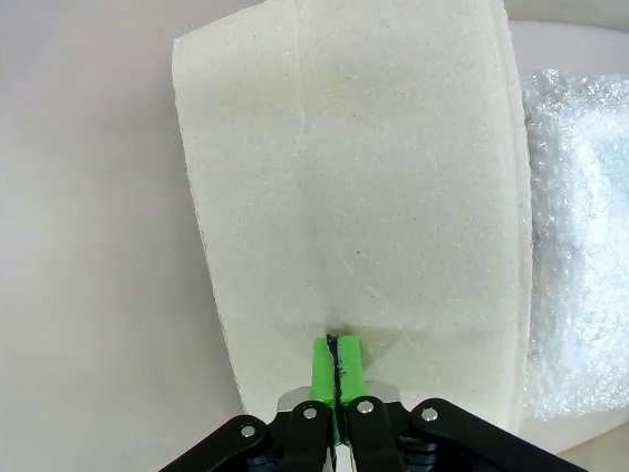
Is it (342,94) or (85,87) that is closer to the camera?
(342,94)

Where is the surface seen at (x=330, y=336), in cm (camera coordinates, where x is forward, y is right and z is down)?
(14.9, 0.6, 3.8)

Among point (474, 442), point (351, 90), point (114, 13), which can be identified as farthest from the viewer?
point (114, 13)

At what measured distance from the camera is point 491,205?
0.421ft

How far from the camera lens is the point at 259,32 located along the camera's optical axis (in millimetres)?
133

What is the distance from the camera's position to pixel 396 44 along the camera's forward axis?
4.80 inches

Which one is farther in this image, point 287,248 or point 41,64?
point 41,64

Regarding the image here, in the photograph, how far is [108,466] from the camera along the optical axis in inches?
10.19

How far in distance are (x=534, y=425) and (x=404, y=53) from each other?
0.295 metres

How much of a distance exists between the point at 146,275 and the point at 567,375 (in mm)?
307

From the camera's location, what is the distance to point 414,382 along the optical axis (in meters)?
0.153

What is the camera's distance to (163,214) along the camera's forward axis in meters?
0.215

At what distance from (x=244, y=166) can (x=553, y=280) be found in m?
0.213

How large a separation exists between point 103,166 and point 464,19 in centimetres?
19.6

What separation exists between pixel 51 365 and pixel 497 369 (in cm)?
27.9

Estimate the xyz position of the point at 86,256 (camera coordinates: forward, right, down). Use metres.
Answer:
(0.218, -0.138, 0.012)

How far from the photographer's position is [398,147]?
0.132 m

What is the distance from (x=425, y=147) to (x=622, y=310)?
251 millimetres

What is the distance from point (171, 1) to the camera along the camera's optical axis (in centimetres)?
18.7

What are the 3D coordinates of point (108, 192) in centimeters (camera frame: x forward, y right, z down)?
(21.0, -11.8, -2.6)

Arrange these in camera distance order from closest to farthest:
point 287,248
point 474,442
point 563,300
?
point 474,442, point 287,248, point 563,300

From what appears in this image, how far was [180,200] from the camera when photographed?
0.702 ft
